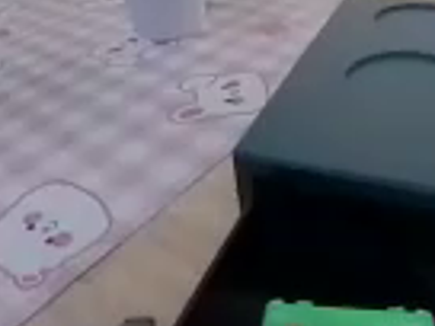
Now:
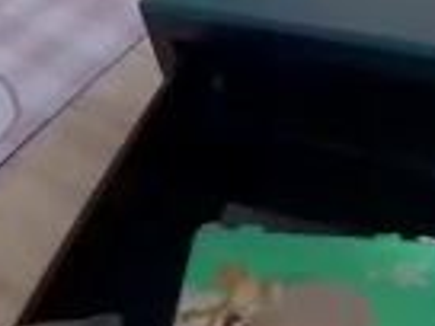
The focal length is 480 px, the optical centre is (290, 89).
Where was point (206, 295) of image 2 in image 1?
out of view
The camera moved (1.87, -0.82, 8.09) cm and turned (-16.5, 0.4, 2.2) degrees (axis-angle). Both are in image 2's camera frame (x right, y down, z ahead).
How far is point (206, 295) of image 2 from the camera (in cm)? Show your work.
Same point in image 1: out of view, so can't triangulate
Estimated depth: about 13.2 cm
